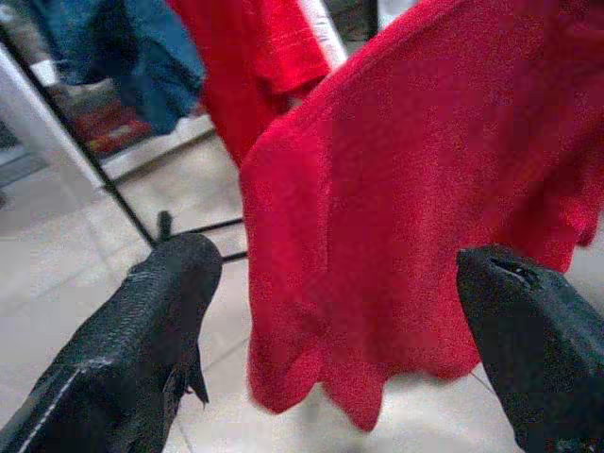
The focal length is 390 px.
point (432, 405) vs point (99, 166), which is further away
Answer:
Point (99, 166).
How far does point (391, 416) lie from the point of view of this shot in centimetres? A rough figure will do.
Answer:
Approximately 76 centimetres.
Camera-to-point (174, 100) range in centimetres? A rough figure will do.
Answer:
Approximately 69 centimetres.
